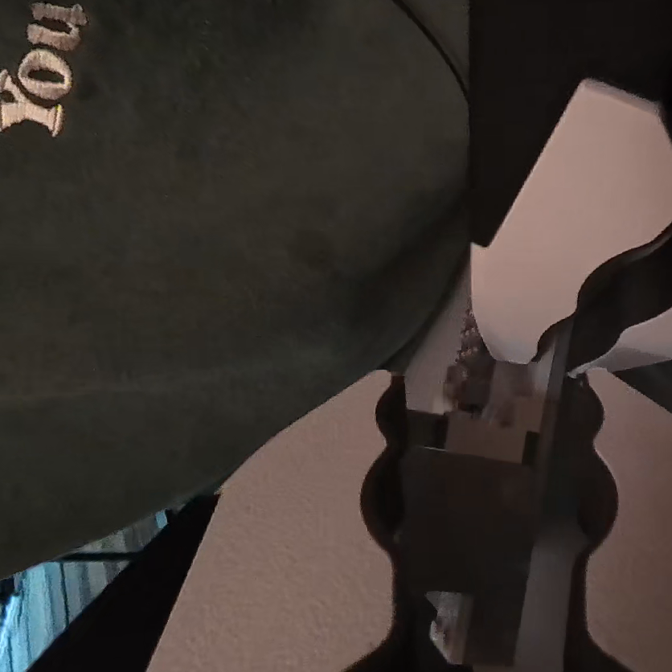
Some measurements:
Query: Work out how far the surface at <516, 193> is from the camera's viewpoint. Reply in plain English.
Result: The surface at <516, 193> sits about 10.5 cm away.
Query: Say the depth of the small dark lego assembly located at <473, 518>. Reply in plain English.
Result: I'd say 13.7 cm.
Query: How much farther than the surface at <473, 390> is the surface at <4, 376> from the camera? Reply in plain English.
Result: The surface at <4, 376> is farther by 4.3 cm.
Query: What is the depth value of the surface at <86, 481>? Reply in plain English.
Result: Maybe 24.6 cm.
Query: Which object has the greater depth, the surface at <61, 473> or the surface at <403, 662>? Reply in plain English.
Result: It's the surface at <61, 473>.
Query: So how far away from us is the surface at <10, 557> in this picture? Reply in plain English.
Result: Approximately 24.5 cm.
